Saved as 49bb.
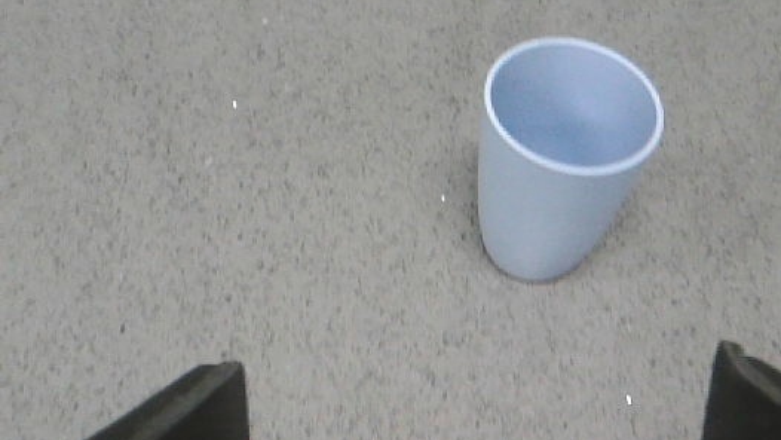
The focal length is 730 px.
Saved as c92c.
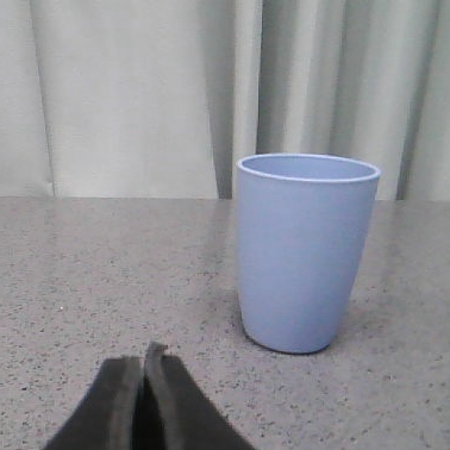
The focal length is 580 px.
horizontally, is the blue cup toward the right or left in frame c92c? Right.
